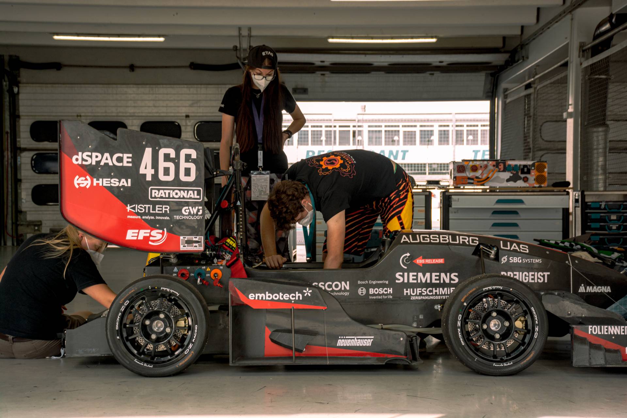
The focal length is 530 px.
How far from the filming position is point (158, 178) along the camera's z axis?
262cm

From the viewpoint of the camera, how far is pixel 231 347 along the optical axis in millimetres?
2555

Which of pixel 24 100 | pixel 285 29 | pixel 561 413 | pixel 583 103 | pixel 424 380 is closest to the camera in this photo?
pixel 561 413

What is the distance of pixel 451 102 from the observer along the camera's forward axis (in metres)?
10.2

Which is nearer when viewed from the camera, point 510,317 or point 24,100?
point 510,317

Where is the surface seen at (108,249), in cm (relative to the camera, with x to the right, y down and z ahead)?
(-411, 82, 1062)

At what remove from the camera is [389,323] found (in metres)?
2.80

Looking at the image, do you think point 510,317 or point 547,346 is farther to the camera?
point 547,346

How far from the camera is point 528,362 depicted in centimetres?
253

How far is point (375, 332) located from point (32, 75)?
10.3 m

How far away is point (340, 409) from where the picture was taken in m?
2.10

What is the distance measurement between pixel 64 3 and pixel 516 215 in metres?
6.80

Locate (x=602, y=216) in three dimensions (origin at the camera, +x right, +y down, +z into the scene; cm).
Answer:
(335, 9, 614)

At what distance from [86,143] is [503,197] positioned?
5.39m

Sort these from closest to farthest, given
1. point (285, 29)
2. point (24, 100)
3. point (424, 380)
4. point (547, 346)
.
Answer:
1. point (424, 380)
2. point (547, 346)
3. point (285, 29)
4. point (24, 100)

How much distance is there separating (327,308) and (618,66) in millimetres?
5233

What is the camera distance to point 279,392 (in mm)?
2332

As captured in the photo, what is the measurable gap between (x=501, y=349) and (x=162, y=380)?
163 cm

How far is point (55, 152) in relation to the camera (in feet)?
34.7

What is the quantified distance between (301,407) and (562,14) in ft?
22.4

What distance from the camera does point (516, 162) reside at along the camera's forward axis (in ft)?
22.3

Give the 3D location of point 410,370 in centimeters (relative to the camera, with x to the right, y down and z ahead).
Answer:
(50, 82, 270)

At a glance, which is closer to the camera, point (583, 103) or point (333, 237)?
point (333, 237)
